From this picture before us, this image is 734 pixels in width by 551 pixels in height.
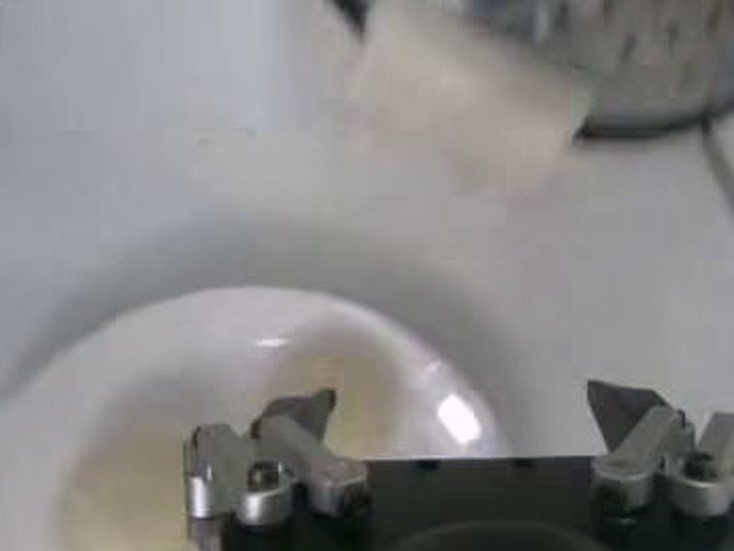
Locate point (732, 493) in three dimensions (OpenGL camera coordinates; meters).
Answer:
(0.080, -0.048, -0.140)

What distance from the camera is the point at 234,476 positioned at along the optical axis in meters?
0.154

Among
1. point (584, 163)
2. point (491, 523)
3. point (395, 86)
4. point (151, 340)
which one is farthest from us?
point (584, 163)

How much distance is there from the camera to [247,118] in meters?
0.420

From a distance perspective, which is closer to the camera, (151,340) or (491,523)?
(491,523)

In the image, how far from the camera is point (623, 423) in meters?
0.189

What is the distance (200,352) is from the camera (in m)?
0.392

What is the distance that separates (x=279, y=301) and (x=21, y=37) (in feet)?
0.708

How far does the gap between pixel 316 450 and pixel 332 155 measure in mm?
285

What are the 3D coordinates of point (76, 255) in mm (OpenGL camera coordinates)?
(-163, 12, -404)

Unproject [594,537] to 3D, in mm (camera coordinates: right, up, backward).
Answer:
(46, -52, -132)

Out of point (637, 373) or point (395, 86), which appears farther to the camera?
point (637, 373)

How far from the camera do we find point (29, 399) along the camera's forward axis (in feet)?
1.227

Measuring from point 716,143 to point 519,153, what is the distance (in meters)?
0.278

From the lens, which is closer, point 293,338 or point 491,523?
point 491,523

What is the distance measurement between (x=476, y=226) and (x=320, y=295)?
0.360ft

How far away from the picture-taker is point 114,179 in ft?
1.345

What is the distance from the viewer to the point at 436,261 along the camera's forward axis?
1.391 ft

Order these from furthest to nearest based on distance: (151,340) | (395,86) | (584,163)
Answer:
(584,163)
(151,340)
(395,86)

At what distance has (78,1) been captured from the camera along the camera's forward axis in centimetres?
41.7

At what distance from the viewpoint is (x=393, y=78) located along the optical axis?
0.813ft

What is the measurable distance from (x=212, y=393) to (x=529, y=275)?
205mm

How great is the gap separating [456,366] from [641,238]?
0.155m
